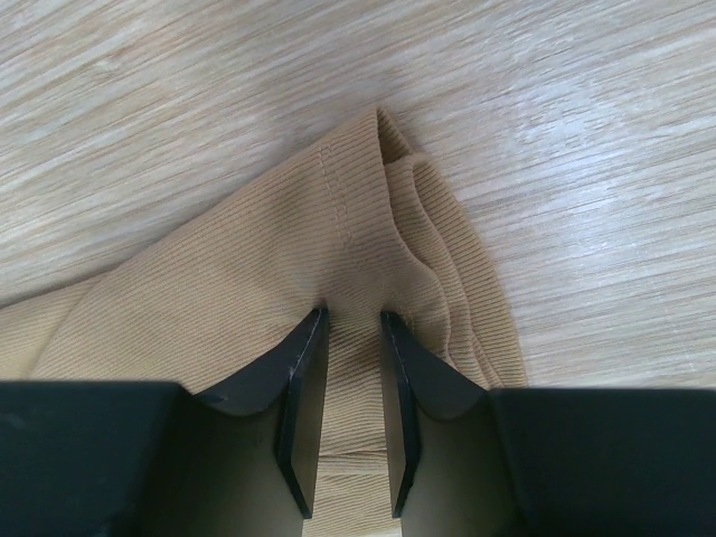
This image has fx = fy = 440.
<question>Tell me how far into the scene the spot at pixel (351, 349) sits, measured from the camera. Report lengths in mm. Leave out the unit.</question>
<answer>158</answer>
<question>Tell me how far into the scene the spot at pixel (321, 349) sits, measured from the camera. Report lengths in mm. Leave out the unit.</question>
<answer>127</answer>
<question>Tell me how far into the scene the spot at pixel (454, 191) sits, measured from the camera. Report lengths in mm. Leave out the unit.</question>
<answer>133</answer>
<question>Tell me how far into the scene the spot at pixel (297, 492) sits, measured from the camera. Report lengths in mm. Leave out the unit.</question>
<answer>89</answer>
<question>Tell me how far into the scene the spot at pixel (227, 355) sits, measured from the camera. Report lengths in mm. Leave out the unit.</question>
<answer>166</answer>
